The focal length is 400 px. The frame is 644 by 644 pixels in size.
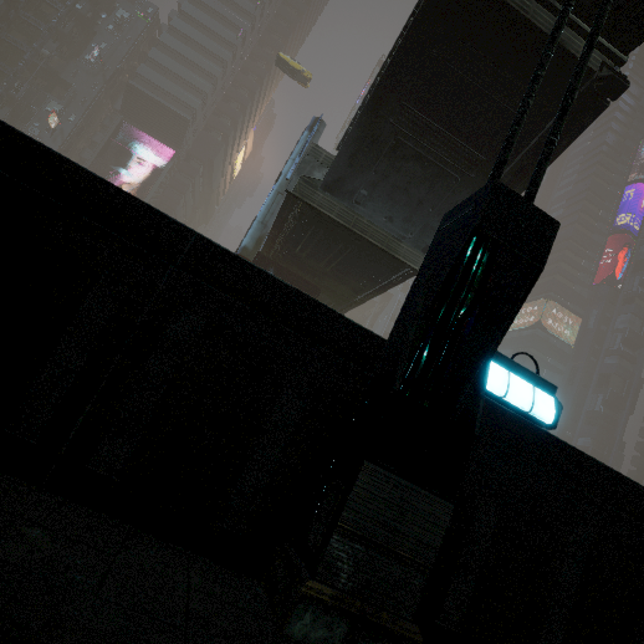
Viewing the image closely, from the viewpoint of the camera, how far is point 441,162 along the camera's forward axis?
38.7 feet

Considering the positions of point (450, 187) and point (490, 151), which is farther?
point (450, 187)

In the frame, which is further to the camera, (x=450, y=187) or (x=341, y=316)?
(x=450, y=187)

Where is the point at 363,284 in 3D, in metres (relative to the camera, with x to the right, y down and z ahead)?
(1.71, -1.58, 17.19)

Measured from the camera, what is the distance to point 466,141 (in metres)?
11.4

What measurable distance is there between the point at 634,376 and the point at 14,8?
10961cm

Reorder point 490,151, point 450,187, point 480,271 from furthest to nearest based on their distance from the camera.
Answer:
point 450,187
point 490,151
point 480,271

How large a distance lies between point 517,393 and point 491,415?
0.30m

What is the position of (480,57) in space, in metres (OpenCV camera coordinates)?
(3.70, -6.22, 10.19)

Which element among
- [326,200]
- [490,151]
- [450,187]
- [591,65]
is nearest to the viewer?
[591,65]

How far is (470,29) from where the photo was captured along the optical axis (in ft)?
32.5

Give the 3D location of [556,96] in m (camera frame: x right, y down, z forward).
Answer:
(5.58, -5.39, 10.41)

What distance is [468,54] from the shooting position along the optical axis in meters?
10.2

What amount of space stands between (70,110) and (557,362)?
3505 inches

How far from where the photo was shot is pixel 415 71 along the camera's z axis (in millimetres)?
10564

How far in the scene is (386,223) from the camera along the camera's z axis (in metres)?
13.2

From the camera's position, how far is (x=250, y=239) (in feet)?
58.4

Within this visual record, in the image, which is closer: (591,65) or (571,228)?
(591,65)

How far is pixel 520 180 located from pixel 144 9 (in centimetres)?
7221

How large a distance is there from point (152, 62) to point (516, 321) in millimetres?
76298

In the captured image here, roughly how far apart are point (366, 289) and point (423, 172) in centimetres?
629

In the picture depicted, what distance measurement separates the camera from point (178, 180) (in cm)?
5936

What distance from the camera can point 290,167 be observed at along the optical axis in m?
19.0
